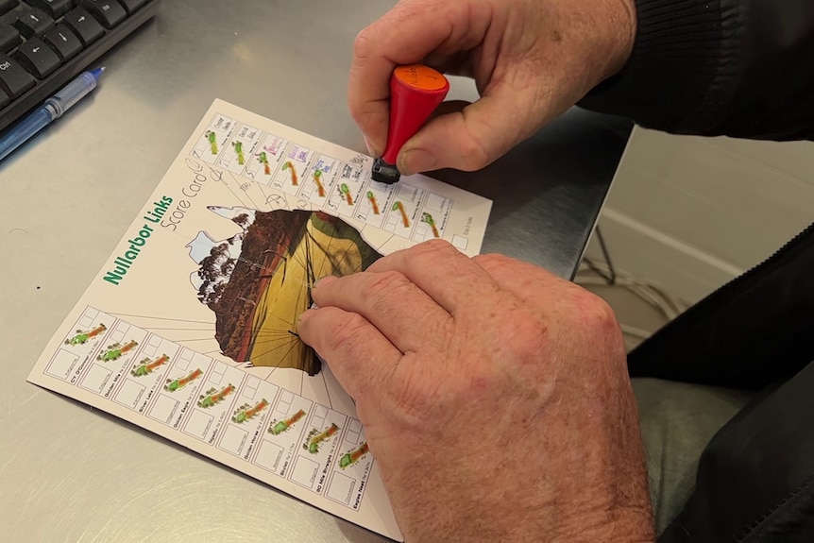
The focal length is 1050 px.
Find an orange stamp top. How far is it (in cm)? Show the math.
Location: (421, 77)
Opposite edges: (394, 71), (449, 83)
Size in the image = √((449 − 394)² + (83 − 71)²) = 56 px
True size ≈ 2.7 cm
Depth = focal length × true size / size in the image = 1050 × 2.7 / 56 = 50.6 cm
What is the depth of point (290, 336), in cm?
48.6
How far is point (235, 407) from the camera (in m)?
0.463
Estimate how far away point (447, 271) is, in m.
0.462
